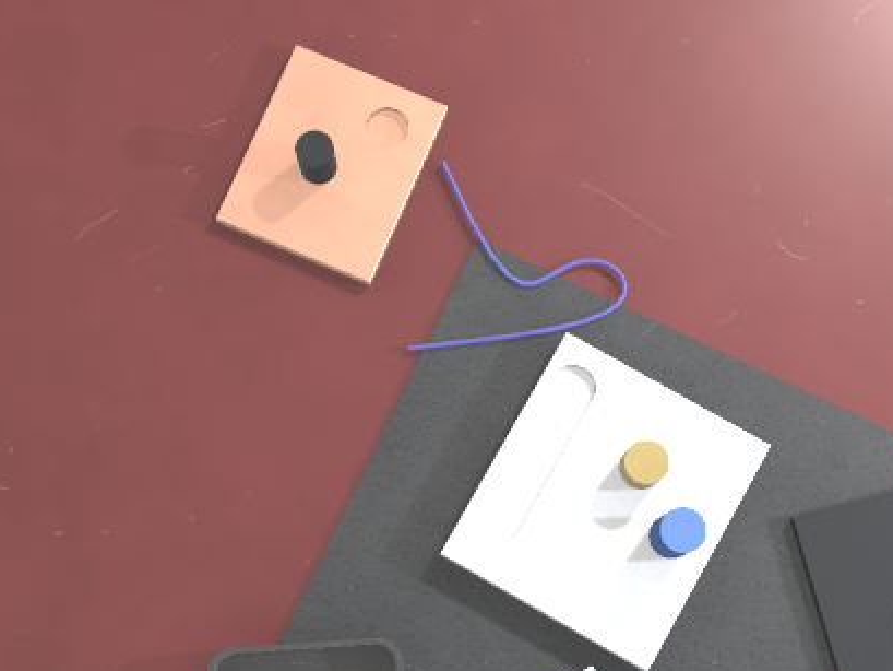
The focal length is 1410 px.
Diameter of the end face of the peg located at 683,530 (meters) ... 0.027 m
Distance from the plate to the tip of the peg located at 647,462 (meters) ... 0.026 m
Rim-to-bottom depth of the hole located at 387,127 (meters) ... 0.005 m
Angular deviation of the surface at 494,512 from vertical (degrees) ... 89°
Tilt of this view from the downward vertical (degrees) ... 13°
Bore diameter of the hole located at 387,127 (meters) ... 0.028 m
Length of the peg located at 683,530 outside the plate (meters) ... 0.045 m
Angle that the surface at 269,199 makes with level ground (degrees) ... 0°
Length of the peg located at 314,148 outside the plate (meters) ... 0.033 m
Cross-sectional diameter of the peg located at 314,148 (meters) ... 0.024 m
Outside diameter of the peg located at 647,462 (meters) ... 0.027 m
